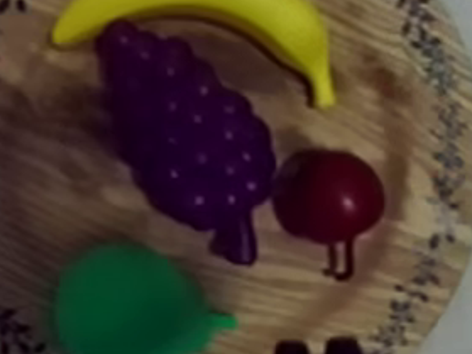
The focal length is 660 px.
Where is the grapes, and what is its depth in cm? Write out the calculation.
Pixel: (186, 136)
Endpoints: (140, 186), (230, 90)
Span in pixels = sqrt((230 - 140)**2 + (186 - 90)**2) = 132 px
Physical span ~ 6.5 cm
Depth = focal length * physical span / span in pixels = 660 * 6.5 / 132 = 32.5 cm
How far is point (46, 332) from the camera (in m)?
0.336
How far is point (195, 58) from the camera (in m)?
0.319
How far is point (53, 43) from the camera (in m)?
0.335
